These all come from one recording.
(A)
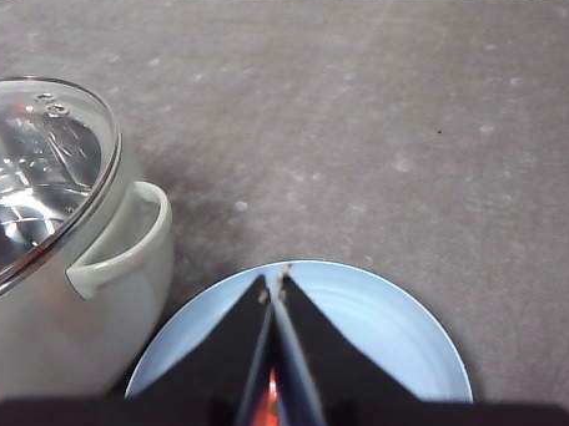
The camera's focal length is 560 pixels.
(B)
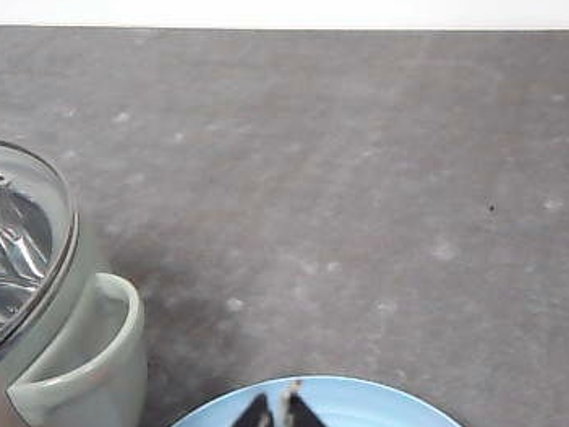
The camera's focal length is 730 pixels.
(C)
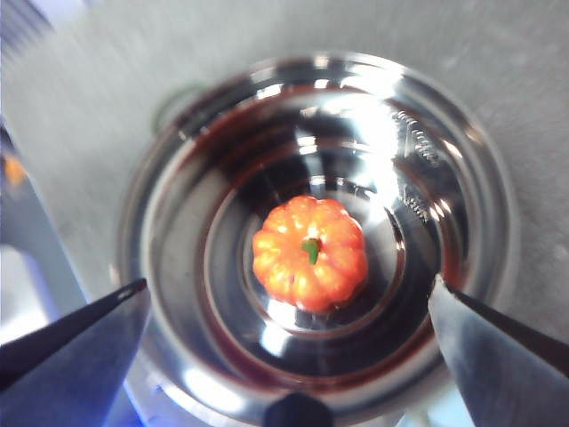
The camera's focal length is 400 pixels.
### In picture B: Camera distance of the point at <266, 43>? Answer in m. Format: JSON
{"answer_m": 0.80}

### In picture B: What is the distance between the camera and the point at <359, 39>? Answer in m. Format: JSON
{"answer_m": 0.77}

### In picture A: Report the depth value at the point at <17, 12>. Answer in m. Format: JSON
{"answer_m": 0.89}

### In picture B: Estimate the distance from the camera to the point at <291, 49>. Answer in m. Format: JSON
{"answer_m": 0.78}

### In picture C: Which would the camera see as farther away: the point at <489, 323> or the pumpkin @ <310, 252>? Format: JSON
{"answer": "pumpkin @ <310, 252>"}

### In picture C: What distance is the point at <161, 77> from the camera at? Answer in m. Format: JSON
{"answer_m": 0.50}

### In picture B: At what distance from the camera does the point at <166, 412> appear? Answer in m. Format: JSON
{"answer_m": 0.41}

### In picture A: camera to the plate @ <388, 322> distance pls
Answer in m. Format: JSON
{"answer_m": 0.37}

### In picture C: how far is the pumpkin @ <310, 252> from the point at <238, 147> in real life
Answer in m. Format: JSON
{"answer_m": 0.10}

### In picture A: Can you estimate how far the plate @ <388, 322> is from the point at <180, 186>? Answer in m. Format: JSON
{"answer_m": 0.24}

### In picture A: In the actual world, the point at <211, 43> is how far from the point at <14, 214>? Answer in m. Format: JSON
{"answer_m": 0.37}

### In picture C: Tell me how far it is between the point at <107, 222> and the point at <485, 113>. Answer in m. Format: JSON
{"answer_m": 0.40}

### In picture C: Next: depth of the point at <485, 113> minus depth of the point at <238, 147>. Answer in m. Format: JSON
{"answer_m": 0.08}

